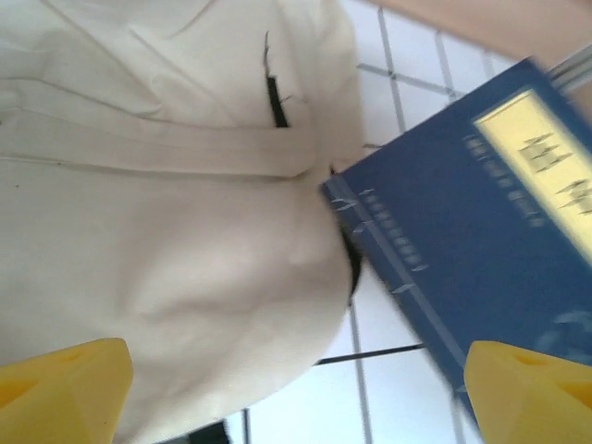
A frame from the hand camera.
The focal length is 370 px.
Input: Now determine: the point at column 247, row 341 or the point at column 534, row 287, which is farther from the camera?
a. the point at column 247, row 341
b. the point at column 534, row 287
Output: a
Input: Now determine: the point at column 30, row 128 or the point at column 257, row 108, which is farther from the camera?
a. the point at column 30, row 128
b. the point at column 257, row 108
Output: b
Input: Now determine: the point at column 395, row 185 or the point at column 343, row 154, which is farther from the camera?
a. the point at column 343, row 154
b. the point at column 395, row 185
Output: a
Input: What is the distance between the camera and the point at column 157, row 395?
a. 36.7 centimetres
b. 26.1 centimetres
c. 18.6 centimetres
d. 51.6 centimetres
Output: c
